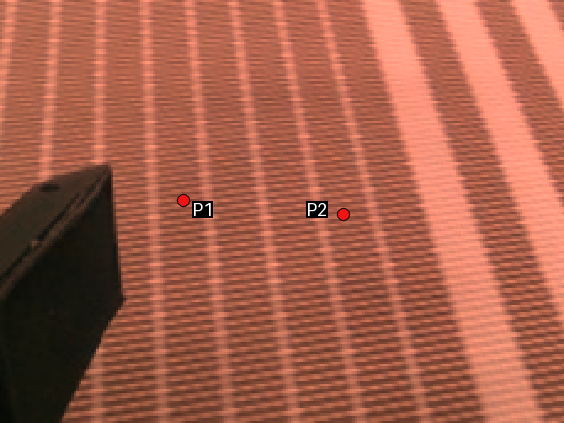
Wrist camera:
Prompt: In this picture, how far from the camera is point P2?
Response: 14.4 centimetres.

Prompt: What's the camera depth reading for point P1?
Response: 14.5 centimetres.

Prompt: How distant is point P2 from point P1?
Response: 3.8 centimetres.

